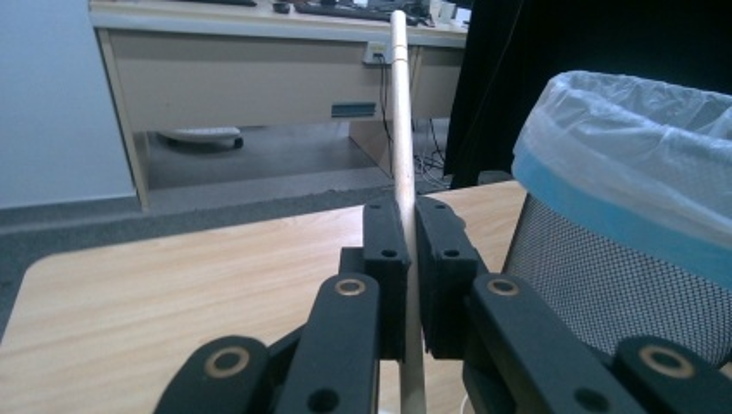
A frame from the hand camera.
> How long would a straight line from the surface at (235, 88) to the surface at (130, 168) be?
The surface at (130, 168) lies at a distance from the surface at (235, 88) of about 0.49 m.
> Range to the surface at (235, 88)?
The camera depth at the surface at (235, 88) is 1.39 m.
> How far from the surface at (325, 323) is the surface at (259, 219)?
The straight-line distance between the surface at (259, 219) and the surface at (325, 323) is 1.50 m.
> Along the viewing direction, how far away is the surface at (325, 323)?
The photo places the surface at (325, 323) at a depth of 0.06 m.
